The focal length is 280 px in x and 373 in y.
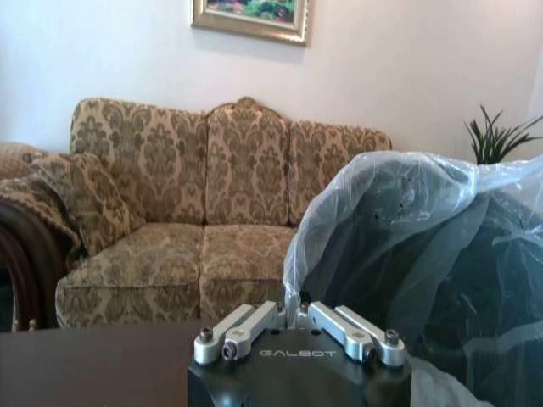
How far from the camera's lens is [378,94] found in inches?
86.52

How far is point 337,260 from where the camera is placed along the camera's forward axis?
0.926 feet

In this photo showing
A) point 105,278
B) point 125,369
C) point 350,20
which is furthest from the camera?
point 350,20

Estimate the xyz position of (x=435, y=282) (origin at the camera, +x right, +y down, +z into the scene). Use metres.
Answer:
(0.181, 0.065, 0.307)

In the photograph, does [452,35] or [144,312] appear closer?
[144,312]

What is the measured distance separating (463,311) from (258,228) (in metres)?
1.393

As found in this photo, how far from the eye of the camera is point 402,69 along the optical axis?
2206 mm

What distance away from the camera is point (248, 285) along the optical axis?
3.850 ft

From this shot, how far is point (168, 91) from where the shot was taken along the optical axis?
1.881 m

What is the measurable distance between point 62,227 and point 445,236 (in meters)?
1.325

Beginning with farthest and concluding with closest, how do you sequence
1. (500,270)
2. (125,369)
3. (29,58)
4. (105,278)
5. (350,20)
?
(350,20), (29,58), (105,278), (125,369), (500,270)

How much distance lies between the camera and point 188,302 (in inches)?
45.01

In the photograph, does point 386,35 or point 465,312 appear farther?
point 386,35

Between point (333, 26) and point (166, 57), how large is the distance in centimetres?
120.7

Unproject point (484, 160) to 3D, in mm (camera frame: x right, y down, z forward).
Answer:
(1671, -264, 2174)

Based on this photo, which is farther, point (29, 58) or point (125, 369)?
point (29, 58)

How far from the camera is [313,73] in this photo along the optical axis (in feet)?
6.794

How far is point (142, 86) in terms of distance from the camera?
72.52 inches

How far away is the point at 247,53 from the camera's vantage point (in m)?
1.957

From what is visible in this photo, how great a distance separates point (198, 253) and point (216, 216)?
0.388 metres

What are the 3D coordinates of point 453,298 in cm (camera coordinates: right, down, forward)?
(19.9, 7.7, 30.3)

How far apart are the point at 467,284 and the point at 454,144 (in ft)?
8.428

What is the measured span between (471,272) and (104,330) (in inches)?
31.11
